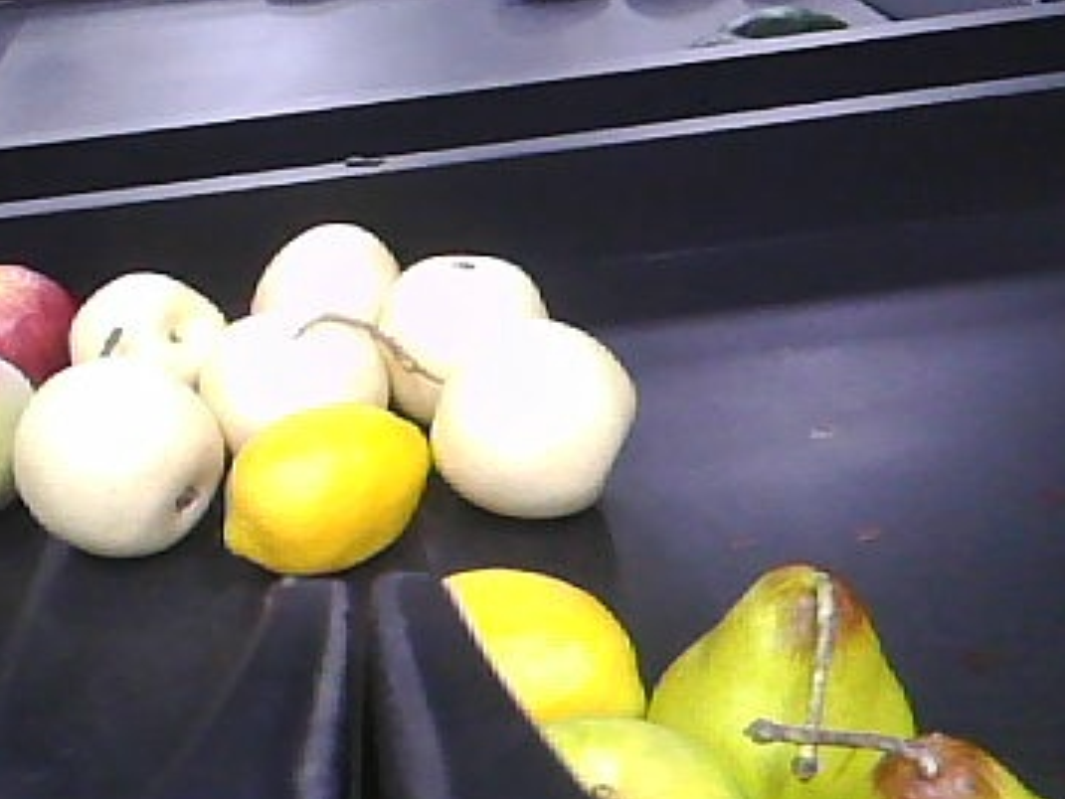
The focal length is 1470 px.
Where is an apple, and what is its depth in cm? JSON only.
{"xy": [120, 454], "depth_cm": 59.2}
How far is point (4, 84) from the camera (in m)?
1.298
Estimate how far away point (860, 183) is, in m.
0.822
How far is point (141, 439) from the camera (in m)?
0.595
